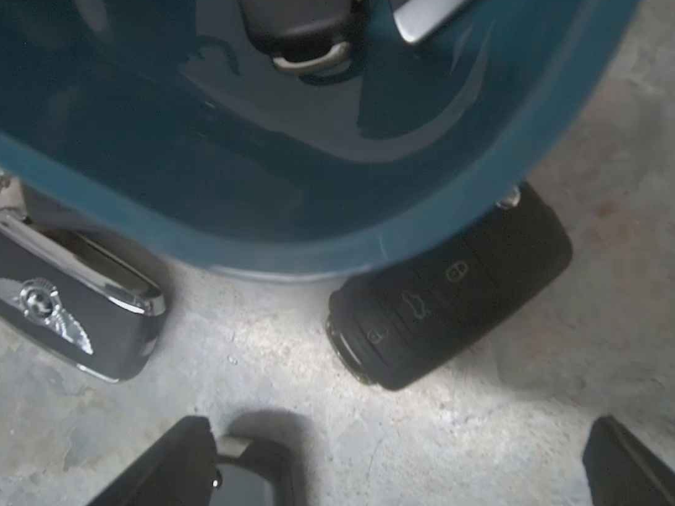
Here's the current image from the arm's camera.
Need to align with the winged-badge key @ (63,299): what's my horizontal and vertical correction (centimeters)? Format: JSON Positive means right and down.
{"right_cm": -10.8, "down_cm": 0.0}
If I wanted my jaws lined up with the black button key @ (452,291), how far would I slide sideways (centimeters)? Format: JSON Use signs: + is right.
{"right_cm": 1.3}
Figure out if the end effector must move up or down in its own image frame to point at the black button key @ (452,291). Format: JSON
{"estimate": "up"}
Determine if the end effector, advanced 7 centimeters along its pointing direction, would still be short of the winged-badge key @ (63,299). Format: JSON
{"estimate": false}
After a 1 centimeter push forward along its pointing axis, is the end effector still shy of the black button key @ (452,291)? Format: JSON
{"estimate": true}
